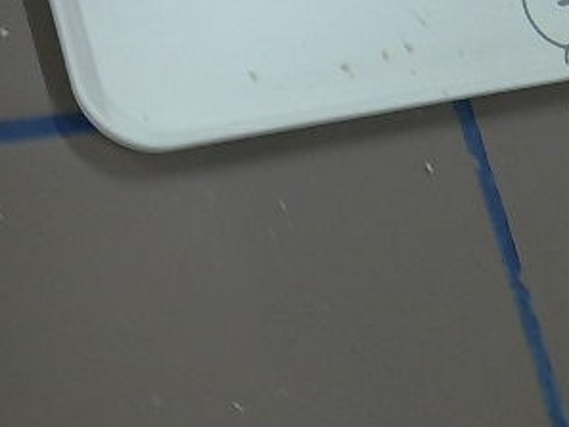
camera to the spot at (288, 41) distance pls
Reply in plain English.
Roughly 42.4 cm.
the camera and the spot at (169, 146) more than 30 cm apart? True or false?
True
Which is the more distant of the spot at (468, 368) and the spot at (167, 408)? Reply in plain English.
That would be the spot at (468, 368).
